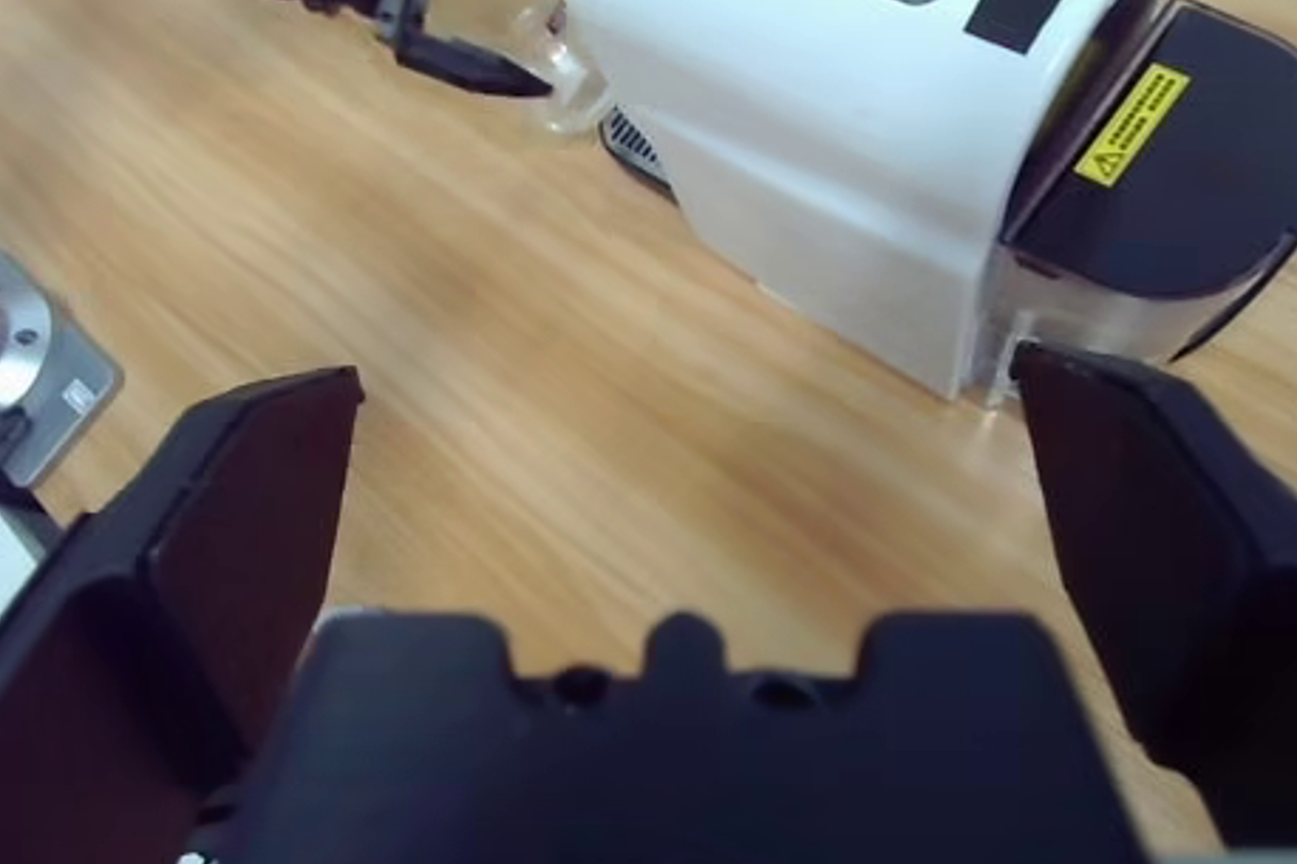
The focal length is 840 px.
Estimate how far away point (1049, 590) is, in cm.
38.9
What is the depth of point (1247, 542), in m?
0.073
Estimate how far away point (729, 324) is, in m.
0.470
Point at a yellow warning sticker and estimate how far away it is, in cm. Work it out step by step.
Position in the image: (1156, 92)
Edges: (1090, 180), (1174, 69)
Size in pixels = √((1174 − 1090)² + (180 − 69)²) = 139 px
True size ≈ 4.7 cm
Depth = focal length × true size ÷ size in pixels = 840 × 4.7 ÷ 139 = 28.4 cm
